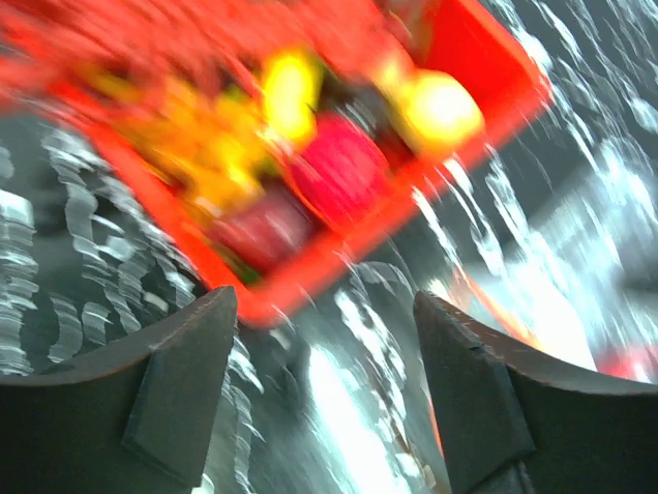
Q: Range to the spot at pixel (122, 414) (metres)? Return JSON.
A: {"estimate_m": 0.069}
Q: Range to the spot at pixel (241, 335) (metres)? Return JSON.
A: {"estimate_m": 0.285}
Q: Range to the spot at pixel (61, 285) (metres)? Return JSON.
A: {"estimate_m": 0.273}
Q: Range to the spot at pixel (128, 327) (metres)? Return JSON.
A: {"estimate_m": 0.273}
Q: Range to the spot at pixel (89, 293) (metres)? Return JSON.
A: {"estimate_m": 0.275}
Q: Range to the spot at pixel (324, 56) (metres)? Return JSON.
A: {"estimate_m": 0.253}
